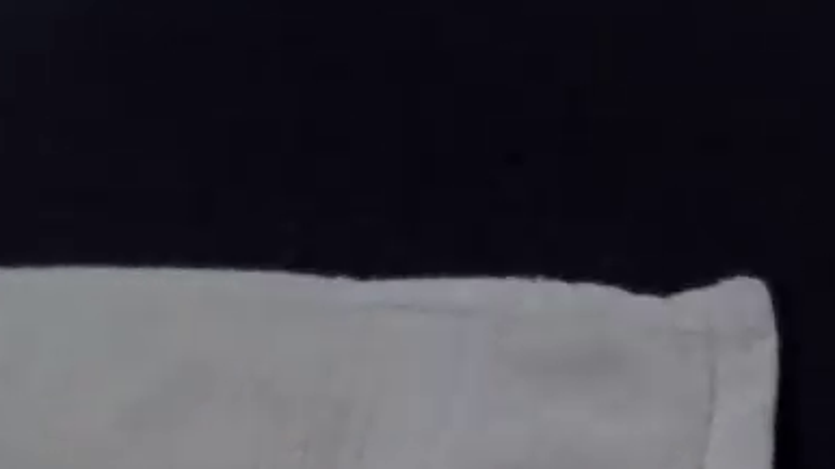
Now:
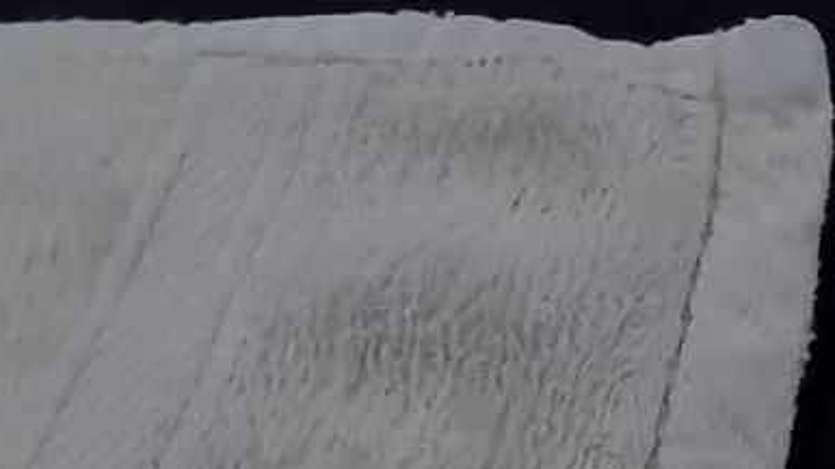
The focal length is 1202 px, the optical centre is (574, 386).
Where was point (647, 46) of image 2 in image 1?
[663, 299]
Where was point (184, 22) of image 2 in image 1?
[355, 275]
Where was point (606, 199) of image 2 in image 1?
[644, 402]
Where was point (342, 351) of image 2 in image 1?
out of view
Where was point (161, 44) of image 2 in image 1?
[341, 292]
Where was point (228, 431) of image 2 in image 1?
out of view
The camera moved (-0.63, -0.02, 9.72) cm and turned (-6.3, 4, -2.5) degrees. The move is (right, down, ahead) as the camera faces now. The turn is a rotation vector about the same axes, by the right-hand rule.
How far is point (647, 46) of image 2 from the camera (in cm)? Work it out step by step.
In image 1: (663, 299)
Lens distortion: too large to triangulate
Estimated depth ≈ 16.1 cm
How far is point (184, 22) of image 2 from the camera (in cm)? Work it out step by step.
In image 1: (355, 275)
Lens distortion: too large to triangulate
Estimated depth ≈ 18.0 cm
